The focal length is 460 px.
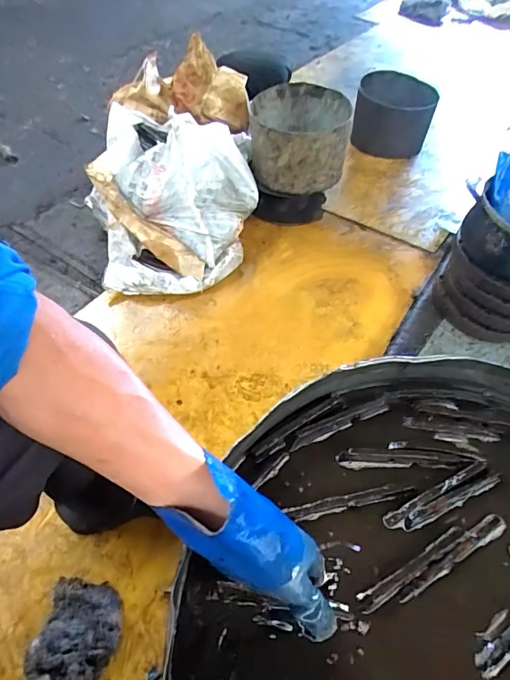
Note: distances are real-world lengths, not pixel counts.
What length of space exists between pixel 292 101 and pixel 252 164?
0.671 ft

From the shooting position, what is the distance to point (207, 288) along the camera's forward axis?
4.096ft

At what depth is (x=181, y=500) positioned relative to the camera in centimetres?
38.1

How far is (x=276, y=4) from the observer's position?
2.34m

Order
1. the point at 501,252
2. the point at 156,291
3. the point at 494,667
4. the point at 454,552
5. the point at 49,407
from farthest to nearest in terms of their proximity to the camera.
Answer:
the point at 156,291 > the point at 501,252 > the point at 454,552 > the point at 494,667 > the point at 49,407

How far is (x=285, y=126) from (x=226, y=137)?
215mm

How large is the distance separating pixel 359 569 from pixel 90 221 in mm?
1243

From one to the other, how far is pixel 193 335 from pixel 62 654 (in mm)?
705

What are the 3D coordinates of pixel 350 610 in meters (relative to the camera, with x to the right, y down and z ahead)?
(0.091, 0.260, 0.430)

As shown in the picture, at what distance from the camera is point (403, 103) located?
1558 mm

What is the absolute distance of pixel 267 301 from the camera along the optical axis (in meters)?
1.23

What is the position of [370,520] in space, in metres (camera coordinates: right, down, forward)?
(0.125, 0.196, 0.490)

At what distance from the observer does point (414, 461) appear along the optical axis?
20.89 inches

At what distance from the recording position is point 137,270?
46.73 inches

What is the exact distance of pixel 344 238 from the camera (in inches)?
54.83

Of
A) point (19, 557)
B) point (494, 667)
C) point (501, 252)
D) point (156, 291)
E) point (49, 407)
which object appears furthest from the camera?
point (156, 291)

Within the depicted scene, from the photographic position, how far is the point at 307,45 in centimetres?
234.0

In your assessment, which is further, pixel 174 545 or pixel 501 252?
pixel 501 252

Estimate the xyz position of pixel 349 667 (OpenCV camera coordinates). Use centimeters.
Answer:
(8.5, 29.3, 40.0)

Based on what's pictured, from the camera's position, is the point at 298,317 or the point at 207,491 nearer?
the point at 207,491

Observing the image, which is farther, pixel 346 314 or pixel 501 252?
pixel 346 314

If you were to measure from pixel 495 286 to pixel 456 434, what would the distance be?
0.61 m

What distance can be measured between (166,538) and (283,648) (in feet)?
1.49
